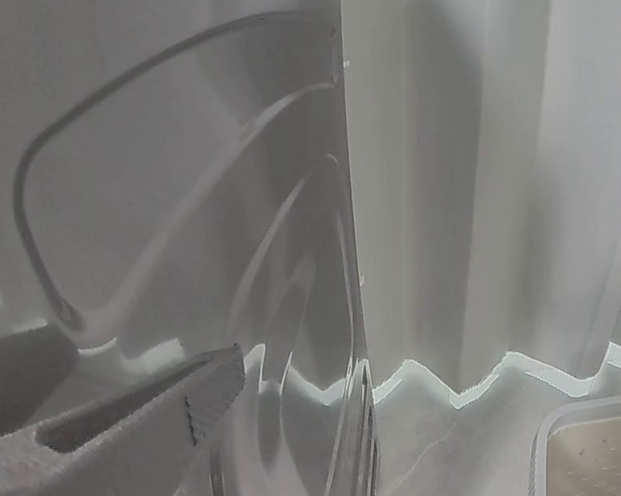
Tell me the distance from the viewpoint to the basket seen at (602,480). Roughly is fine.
0.38 m.
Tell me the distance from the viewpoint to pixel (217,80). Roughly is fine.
0.14 m.
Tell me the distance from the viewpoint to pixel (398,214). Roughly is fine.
0.63 m.
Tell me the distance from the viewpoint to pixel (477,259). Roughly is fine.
0.57 m.
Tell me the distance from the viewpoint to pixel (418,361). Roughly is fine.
0.79 m.
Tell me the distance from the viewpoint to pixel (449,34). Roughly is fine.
0.44 m.
